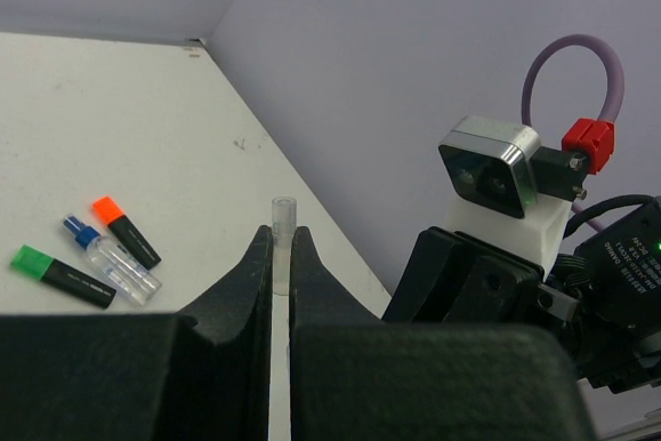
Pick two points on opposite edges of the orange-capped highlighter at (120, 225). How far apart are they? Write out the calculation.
True span ≈ 10.5 cm
Opposite edges: (98, 200), (154, 265)
Span in pixels = sqrt((154 - 98)^2 + (265 - 200)^2) = 86 px
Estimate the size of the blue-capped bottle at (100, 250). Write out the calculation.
True span ≈ 12.9 cm
Opposite edges: (65, 217), (150, 297)
Span in pixels = sqrt((150 - 65)^2 + (297 - 217)^2) = 117 px
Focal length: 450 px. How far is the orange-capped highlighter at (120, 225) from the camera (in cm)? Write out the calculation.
Distance = focal length * true span / span in pixels = 450 * 10.5 / 86 = 54.9 cm
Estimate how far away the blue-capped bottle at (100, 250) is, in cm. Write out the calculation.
Distance = focal length * true span / span in pixels = 450 * 12.9 / 117 = 49.6 cm
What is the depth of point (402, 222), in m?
0.816
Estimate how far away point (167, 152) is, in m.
0.682
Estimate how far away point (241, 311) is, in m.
0.085
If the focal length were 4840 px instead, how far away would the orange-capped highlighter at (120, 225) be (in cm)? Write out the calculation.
Distance = focal length * true span / span in pixels = 4840 * 10.5 / 86 = 590.9 cm
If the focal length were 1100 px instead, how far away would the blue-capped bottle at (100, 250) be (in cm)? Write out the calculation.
Distance = focal length * true span / span in pixels = 1100 * 12.9 / 117 = 121.3 cm
